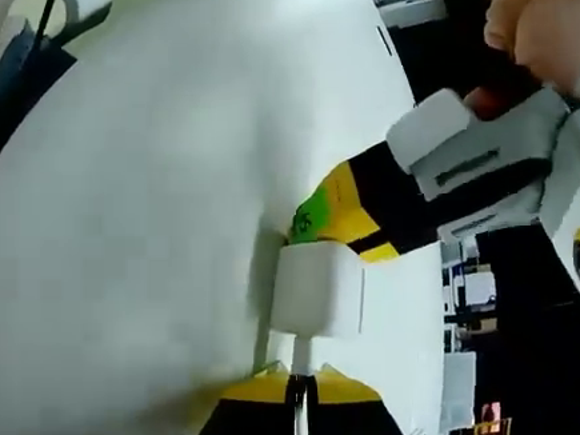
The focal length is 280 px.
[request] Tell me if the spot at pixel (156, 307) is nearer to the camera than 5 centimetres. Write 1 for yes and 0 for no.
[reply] 0
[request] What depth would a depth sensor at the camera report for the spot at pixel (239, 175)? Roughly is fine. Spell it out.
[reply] twelve centimetres
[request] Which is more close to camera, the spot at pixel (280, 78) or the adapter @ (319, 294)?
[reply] the adapter @ (319, 294)
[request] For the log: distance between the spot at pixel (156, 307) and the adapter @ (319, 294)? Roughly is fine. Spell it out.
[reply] six centimetres
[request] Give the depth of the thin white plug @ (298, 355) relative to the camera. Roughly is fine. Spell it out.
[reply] eleven centimetres
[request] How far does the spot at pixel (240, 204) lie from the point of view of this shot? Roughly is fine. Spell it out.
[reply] twelve centimetres
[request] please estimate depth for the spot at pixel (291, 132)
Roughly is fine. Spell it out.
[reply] seventeen centimetres
